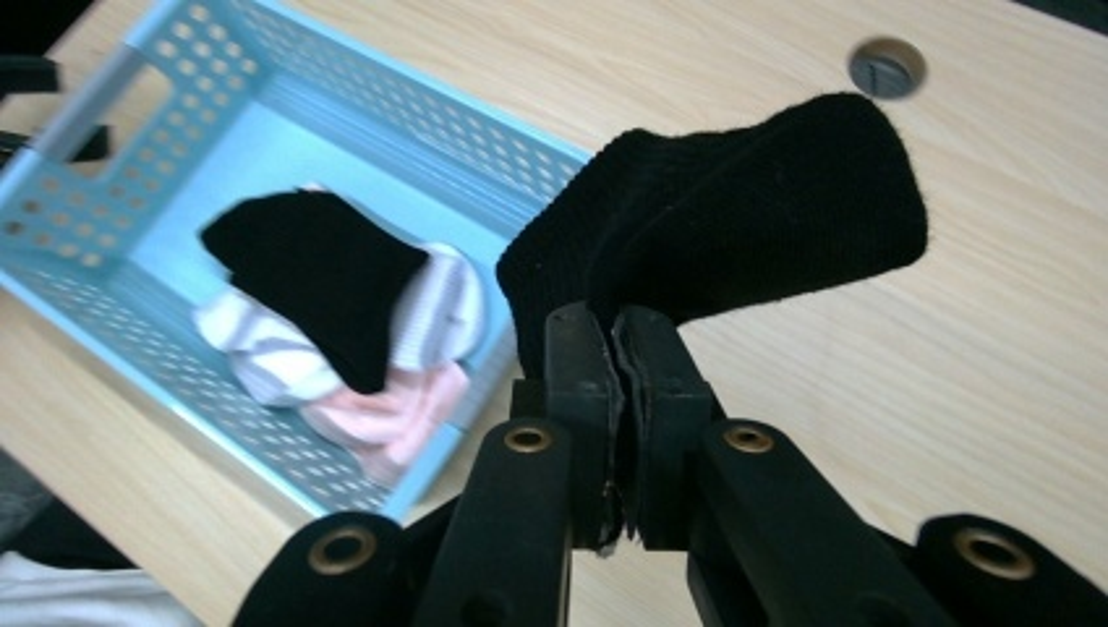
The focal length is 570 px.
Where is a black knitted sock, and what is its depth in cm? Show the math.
Pixel: (312, 259)
Edges: (286, 316), (369, 222)
Size in the image = √((369 - 286)² + (316 - 222)²) = 125 px
Actual size ≈ 7.1 cm
Depth = focal length · actual size / size in the image = 570 · 7.1 / 125 = 32.4 cm
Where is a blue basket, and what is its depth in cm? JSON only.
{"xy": [293, 111], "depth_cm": 40.3}
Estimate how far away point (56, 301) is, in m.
0.299
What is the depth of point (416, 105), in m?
0.331
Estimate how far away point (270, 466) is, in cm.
25.8
